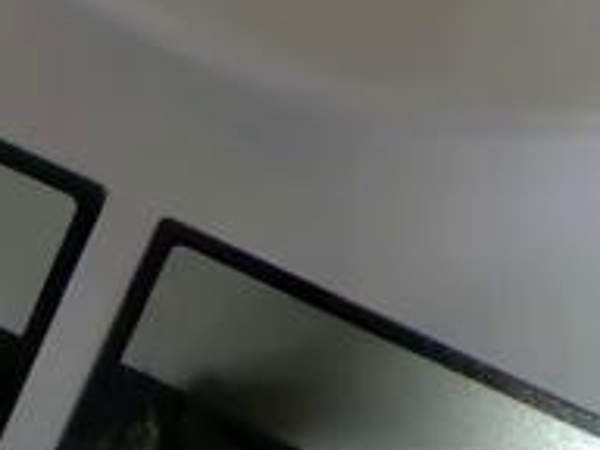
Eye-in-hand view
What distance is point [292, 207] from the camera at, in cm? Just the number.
9.3
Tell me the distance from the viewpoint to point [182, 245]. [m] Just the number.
0.094
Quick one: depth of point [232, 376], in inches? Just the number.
3.8
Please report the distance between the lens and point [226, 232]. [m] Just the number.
0.093
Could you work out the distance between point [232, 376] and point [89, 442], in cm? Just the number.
1.6
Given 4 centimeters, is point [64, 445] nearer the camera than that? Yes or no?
no
